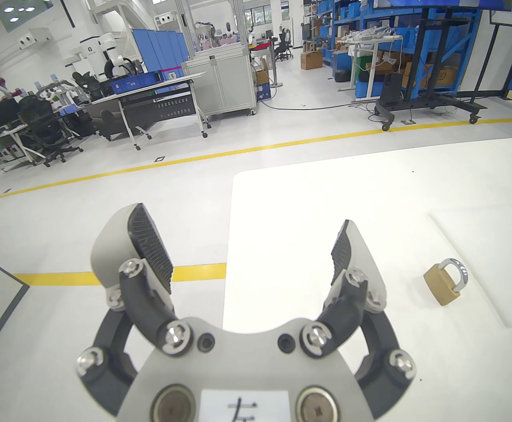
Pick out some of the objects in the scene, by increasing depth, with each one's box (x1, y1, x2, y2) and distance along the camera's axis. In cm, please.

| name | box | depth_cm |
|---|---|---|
| brass padlock | [424, 258, 468, 306] | 22.8 |
| white folding table | [223, 139, 512, 422] | 37.0 |
| black wheeled stand | [375, 8, 486, 131] | 195.5 |
| cardboard box | [402, 62, 458, 89] | 218.0 |
| blue plastic bin | [109, 70, 164, 94] | 229.1 |
| white folding table | [92, 72, 210, 150] | 249.3 |
| white folding table | [338, 35, 403, 103] | 267.7 |
| blue plastic bin | [355, 79, 384, 98] | 267.7 |
| cardboard box | [253, 58, 269, 85] | 335.3 |
| blue plastic bin | [348, 1, 360, 18] | 340.3 |
| blue plastic bin | [256, 83, 271, 101] | 352.1 |
| blue plastic bin | [331, 51, 352, 77] | 377.6 |
| blue plastic bin | [340, 7, 348, 19] | 394.0 |
| cardboard box | [301, 51, 323, 70] | 500.8 |
| black office chair | [274, 29, 293, 61] | 634.3 |

